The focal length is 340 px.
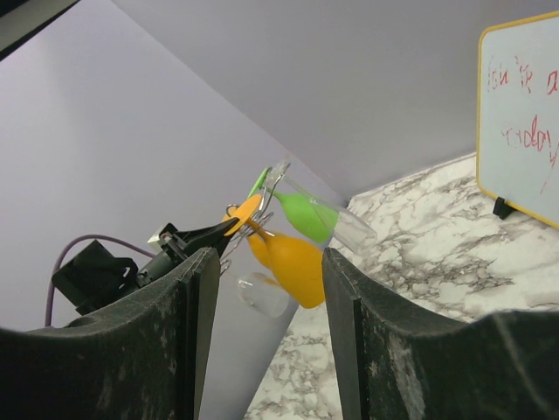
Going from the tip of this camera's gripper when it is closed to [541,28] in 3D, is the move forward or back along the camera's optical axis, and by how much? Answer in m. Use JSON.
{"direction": "forward", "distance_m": 0.292}

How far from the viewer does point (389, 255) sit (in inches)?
30.38

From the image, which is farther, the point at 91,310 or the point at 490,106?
the point at 490,106

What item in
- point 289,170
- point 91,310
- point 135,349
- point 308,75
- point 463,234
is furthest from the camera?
point 289,170

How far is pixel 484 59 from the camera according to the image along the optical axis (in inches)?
22.00

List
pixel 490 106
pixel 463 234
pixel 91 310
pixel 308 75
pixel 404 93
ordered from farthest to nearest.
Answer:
pixel 308 75 > pixel 404 93 > pixel 463 234 > pixel 490 106 > pixel 91 310

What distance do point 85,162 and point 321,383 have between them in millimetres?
720

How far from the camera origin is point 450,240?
0.657 meters

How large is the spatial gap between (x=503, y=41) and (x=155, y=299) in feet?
2.050

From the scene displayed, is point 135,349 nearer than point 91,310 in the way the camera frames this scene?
Yes

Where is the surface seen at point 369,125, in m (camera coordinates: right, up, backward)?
(0.218, 0.216, -0.849)

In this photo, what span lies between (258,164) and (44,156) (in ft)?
1.762

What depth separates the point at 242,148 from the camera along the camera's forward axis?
1.011 meters

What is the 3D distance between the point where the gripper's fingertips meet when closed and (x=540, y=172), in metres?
0.515

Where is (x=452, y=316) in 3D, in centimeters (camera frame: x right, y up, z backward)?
(27.5, -16.8, -55.0)

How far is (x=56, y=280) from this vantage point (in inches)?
16.49

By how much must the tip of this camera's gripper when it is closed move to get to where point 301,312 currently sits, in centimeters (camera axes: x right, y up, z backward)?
(5.8, -24.5, -75.7)

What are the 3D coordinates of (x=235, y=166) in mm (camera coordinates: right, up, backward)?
(-135, 132, -988)

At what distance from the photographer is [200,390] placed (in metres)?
0.118

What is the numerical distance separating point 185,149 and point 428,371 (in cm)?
94.1

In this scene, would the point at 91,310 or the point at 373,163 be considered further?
the point at 373,163

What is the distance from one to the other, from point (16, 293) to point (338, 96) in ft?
2.685

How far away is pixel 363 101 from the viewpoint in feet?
2.620

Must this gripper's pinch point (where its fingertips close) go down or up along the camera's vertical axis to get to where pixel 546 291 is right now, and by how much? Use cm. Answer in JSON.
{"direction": "down", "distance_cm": 8.8}

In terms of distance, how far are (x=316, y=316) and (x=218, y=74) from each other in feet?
2.282

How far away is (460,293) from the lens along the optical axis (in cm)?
56.4

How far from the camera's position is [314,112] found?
2.957 ft
